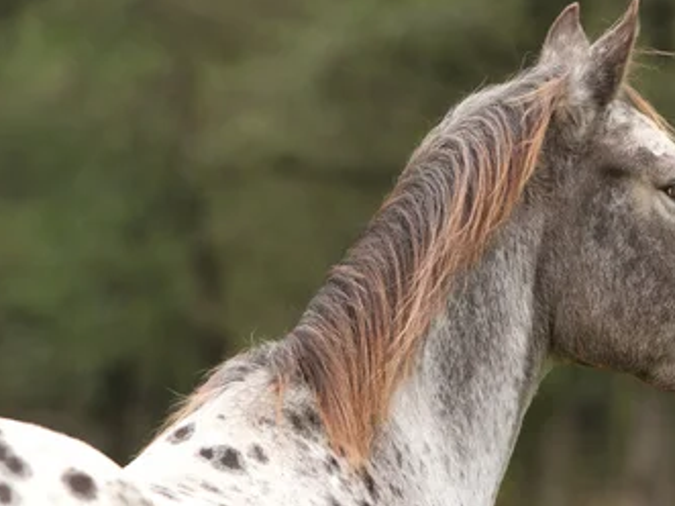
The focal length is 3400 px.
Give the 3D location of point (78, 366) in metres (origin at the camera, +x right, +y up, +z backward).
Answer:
(-3.97, -1.73, -52.22)

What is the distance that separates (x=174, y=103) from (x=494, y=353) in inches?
1743

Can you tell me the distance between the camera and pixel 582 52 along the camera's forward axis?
29.6 ft

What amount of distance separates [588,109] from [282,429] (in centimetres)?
171

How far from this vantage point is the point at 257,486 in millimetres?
7087

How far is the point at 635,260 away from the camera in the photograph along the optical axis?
8703mm

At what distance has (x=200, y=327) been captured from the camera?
166ft

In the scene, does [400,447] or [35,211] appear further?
[35,211]

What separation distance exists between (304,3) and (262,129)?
520 centimetres

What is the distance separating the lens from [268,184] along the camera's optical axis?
48617 millimetres

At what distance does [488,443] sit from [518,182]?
0.66m

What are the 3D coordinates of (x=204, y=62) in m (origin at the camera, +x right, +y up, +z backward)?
(-2.03, 2.93, -52.36)

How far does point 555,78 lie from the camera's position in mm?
8854

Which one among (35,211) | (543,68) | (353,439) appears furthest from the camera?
(35,211)

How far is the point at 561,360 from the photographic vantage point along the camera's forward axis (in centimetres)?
905

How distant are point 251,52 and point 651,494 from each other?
9132mm

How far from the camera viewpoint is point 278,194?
47986 mm

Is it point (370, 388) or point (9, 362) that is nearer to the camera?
point (370, 388)

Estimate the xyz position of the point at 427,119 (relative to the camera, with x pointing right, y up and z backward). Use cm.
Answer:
(110, 164, -4170)

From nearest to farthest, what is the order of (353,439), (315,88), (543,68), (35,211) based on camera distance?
(353,439) < (543,68) < (315,88) < (35,211)

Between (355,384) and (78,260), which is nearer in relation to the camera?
(355,384)

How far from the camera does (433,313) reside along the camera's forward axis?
8175 mm

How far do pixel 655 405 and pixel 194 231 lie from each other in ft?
26.5
